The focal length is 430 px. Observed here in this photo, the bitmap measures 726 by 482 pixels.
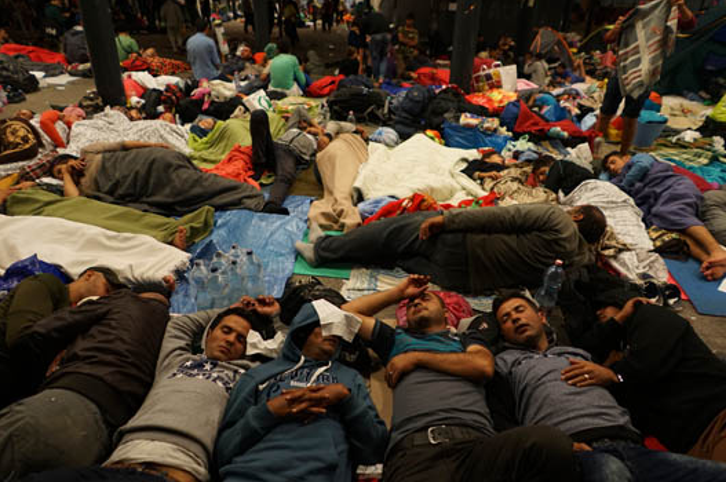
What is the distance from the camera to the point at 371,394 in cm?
227

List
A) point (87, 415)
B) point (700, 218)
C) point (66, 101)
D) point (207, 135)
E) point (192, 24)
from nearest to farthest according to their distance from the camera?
point (87, 415)
point (700, 218)
point (207, 135)
point (66, 101)
point (192, 24)

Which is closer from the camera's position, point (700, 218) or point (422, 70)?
point (700, 218)

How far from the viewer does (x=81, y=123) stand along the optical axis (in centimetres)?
473

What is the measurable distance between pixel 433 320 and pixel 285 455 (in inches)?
38.8

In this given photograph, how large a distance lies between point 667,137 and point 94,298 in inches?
276

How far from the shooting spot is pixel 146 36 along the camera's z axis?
14.6 meters

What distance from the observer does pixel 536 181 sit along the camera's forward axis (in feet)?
13.8

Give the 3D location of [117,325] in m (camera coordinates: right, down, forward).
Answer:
(-1.19, 0.41, 2.11)

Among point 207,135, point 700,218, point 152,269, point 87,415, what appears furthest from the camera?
point 207,135

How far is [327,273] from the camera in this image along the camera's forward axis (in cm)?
317

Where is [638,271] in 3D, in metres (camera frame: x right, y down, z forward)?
(2.02, 0.22, 3.10)

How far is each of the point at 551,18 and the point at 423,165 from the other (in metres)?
11.0

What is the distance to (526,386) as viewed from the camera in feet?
6.65

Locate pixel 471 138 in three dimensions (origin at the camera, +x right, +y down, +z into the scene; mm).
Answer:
(1368, -1292, 5309)

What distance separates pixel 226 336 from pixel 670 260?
3381 millimetres

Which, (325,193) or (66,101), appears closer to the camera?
(325,193)

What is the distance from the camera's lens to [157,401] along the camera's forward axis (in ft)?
5.98

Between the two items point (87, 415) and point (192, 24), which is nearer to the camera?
point (87, 415)

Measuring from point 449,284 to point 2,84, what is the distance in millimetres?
8274

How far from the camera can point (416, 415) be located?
189 cm

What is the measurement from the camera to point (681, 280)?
125 inches

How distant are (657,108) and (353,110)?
14.4ft
